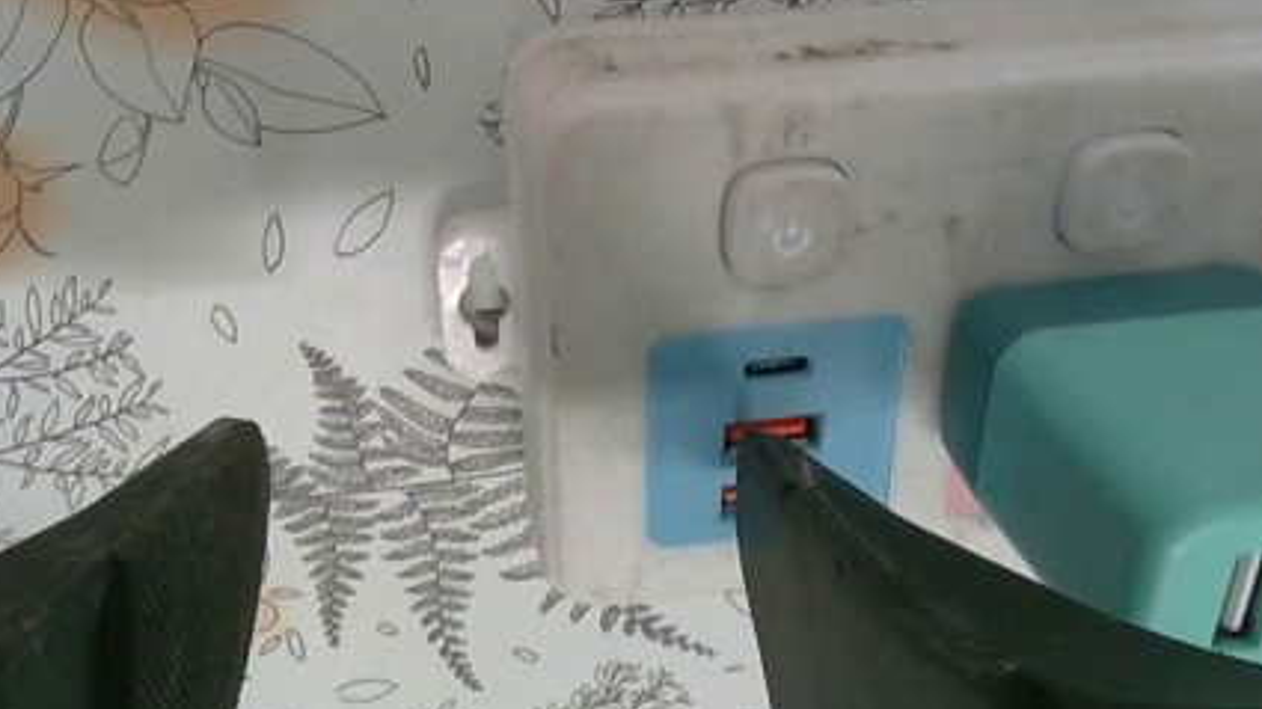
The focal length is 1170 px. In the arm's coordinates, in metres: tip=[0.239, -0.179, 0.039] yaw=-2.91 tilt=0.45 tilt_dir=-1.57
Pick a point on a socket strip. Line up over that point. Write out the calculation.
Socket strip: pixel (1227, 120)
Spot straight below the gripper: (478, 344)
Error right in the image ≈ 0.088 m
Error up in the image ≈ 0.040 m
Image right, in the arm's axes = (cos(yaw), sin(yaw)) = (cos(-2.91), sin(-2.91)) = (-0.973, -0.230)
Image up, in the arm's axes = (-sin(yaw), cos(yaw)) = (0.230, -0.973)
Move = error right × image right + error up × image up = 0.088 × (-0.973, -0.230) + 0.040 × (0.230, -0.973) = (-0.076, -0.059) m
Target = tip + move = (0.239, -0.179) + (-0.076, -0.059) = (0.163, -0.238) m
Distance to move = √((-0.076)² + (-0.059)²) = 0.096 m
Lined up already (within 0.02 m)? 0.096 ≥ 0.02, so no
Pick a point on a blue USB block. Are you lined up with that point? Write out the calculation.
Blue USB block: pixel (832, 375)
Spot straight below the gripper: (478, 344)
Error right in the image ≈ 0.044 m
Error up in the image ≈ 0.007 m (measured parallel to the ground, though from here the point appears below the landing spot)
Image right, in the arm's axes = (cos(yaw), sin(yaw)) = (cos(-2.91), sin(-2.91)) = (-0.973, -0.230)
Image up, in the arm's axes = (-sin(yaw), cos(yaw)) = (0.230, -0.973)
Move = error right × image right + error up × image up = 0.044 × (-0.973, -0.230) + 0.007 × (0.230, -0.973) = (-0.041, -0.017) m
Target = tip + move = (0.239, -0.179) + (-0.041, -0.017) = (0.198, -0.196) m
Distance to move = √((-0.041)² + (-0.017)²) = 0.044 m
Lined up (within 0.02 m)? 0.044 ≥ 0.02, so no
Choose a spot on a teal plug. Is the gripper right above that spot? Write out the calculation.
Teal plug: pixel (1195, 449)
Spot straight below the gripper: (478, 344)
Error right in the image ≈ 0.064 m
Error up in the image ≈ 0.019 m (measured parallel to the ground, though from here the point appears below the landing spot)
Image right, in the arm's axes = (cos(yaw), sin(yaw)) = (cos(-2.91), sin(-2.91)) = (-0.973, -0.230)
Image up, in the arm's axes = (-sin(yaw), cos(yaw)) = (0.230, -0.973)
Move = error right × image right + error up × image up = 0.064 × (-0.973, -0.230) + 0.019 × (0.230, -0.973) = (-0.058, -0.033) m
Target = tip + move = (0.239, -0.179) + (-0.058, -0.033) = (0.181, -0.212) m
Distance to move = √((-0.058)² + (-0.033)²) = 0.067 m
Lined up (within 0.02 m)? 0.067 ≥ 0.02, so no
